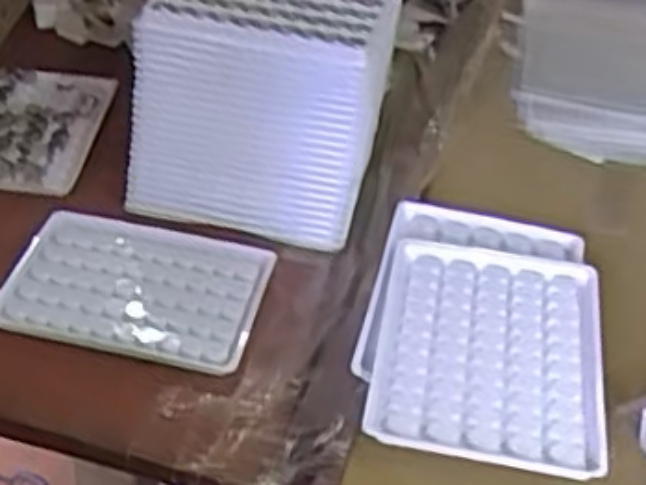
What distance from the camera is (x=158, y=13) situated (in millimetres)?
537

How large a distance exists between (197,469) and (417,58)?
0.371 meters

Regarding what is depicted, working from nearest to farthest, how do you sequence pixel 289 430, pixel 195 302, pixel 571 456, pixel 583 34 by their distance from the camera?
pixel 571 456, pixel 289 430, pixel 195 302, pixel 583 34

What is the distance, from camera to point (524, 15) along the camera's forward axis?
0.743 metres

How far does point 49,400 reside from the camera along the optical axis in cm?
48.1

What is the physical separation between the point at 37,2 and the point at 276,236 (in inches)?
12.14

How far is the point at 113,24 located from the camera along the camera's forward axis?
74.1 centimetres

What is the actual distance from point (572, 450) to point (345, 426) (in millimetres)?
108

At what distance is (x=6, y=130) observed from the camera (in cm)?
63.2

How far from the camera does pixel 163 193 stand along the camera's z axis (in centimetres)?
58.3

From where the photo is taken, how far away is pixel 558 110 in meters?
0.627

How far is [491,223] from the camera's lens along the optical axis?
52.8 centimetres

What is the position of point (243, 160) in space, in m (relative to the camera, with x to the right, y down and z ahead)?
(-0.043, -0.045, 0.565)

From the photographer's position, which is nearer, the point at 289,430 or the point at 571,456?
the point at 571,456

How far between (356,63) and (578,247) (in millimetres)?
142

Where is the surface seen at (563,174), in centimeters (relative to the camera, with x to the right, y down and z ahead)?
(13.8, -3.9, 61.3)

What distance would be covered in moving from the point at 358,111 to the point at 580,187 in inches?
6.05

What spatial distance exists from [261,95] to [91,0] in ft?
0.908

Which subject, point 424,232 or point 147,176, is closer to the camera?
point 424,232

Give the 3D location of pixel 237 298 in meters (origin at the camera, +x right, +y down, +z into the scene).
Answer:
(-0.044, 0.029, 0.532)

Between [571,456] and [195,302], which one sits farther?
[195,302]

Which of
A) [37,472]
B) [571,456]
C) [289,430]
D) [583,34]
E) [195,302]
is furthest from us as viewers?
[37,472]

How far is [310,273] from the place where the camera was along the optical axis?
56.3 centimetres
